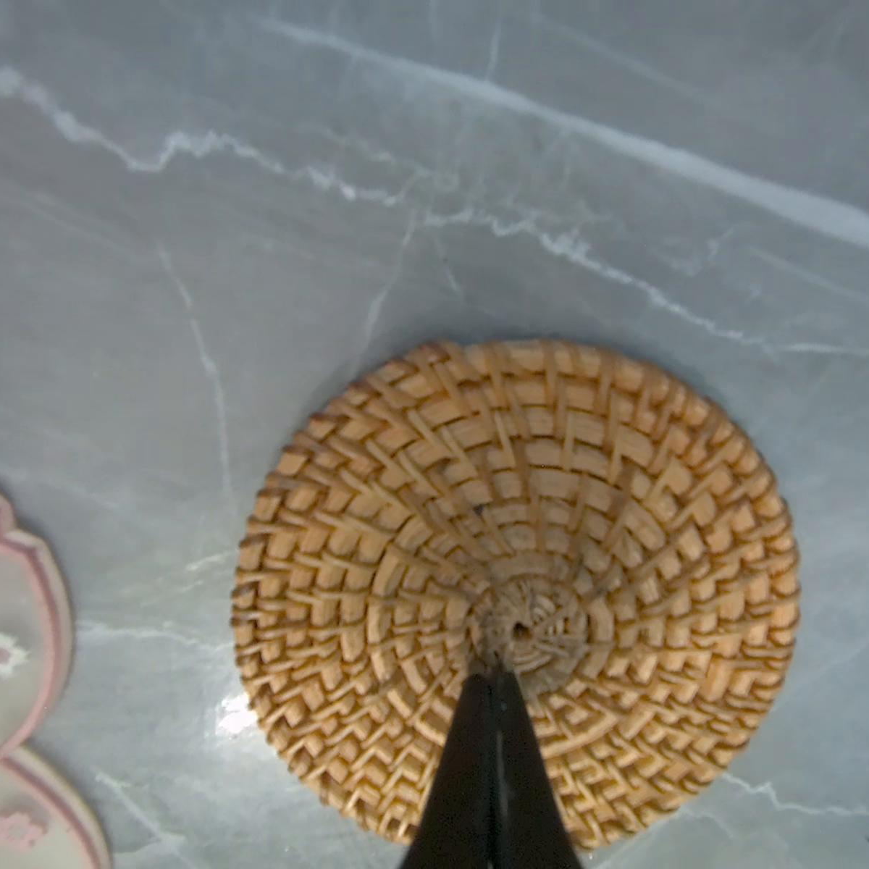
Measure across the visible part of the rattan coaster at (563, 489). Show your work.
Actual size ≈ 10.6 cm
Opposite edges: (236, 580), (799, 604)
Apparent size = √((799 - 236)² + (604 - 580)²) = 564 px
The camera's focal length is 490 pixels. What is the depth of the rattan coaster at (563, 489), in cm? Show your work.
Depth = focal length · actual size / apparent size = 490 · 10.6 / 564 = 9.2 cm
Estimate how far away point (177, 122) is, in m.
0.073
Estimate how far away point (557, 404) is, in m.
0.083
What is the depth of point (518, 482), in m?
0.086
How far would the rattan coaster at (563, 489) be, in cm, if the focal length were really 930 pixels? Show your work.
Depth = focal length · actual size / apparent size = 930 · 10.6 / 564 = 17.5 cm
